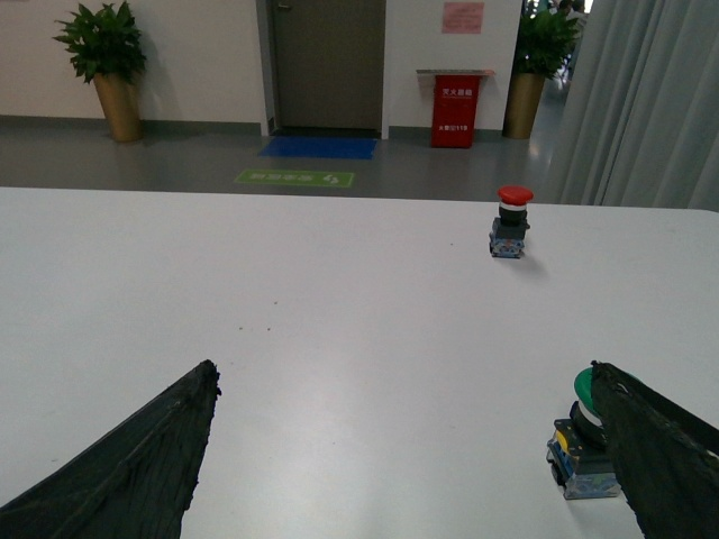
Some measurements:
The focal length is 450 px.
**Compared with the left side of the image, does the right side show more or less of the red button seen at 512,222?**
More

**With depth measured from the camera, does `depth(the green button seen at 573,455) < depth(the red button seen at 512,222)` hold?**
Yes

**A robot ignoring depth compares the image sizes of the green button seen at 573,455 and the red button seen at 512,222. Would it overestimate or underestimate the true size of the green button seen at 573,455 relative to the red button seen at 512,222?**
Overestimate

